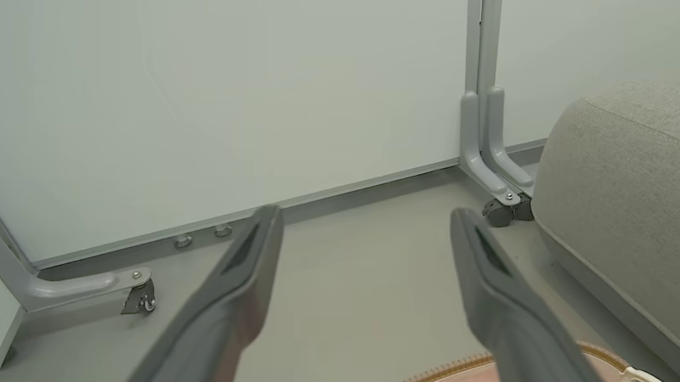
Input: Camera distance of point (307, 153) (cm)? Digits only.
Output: 87.1
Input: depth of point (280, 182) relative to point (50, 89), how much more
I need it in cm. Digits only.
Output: 20.2
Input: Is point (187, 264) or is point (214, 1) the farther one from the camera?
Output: point (187, 264)
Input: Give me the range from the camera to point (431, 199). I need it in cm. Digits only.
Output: 96.9
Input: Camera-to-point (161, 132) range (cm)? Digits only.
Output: 77.1
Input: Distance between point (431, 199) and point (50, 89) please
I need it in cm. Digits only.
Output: 76.7
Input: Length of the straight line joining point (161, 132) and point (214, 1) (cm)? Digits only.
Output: 25.1
